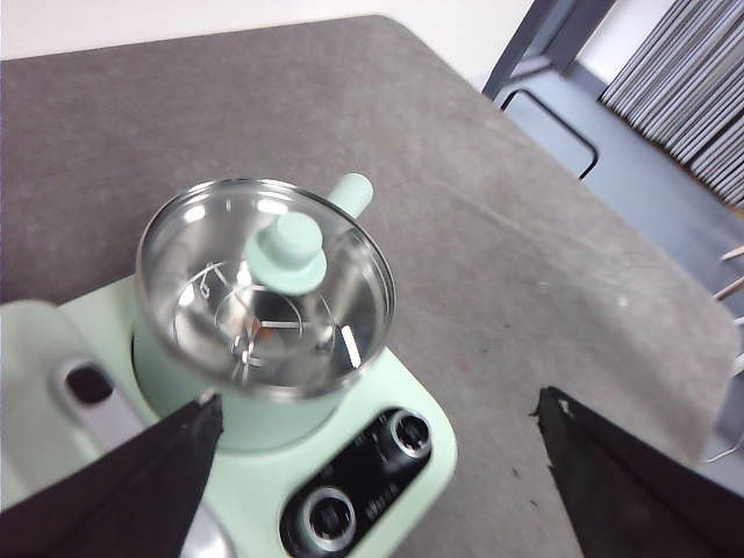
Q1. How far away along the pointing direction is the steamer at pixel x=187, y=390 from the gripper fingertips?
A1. 145 mm

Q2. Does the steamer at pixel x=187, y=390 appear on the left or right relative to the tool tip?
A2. left

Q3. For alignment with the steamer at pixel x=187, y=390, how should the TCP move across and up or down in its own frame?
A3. 106 mm left, 87 mm down

